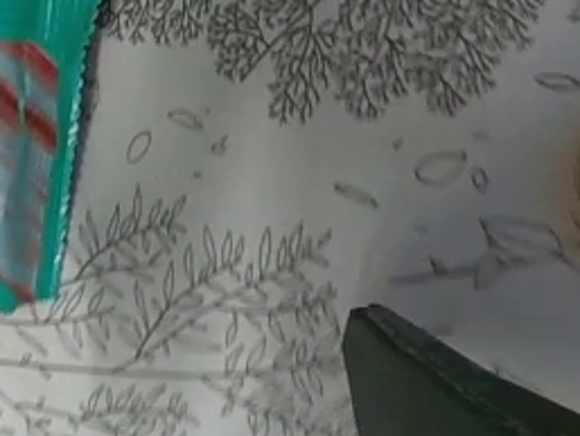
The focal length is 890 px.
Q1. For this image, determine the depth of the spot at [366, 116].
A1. 6.1 inches

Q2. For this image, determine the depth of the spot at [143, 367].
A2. 7.2 inches

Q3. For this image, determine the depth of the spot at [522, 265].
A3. 5.8 inches

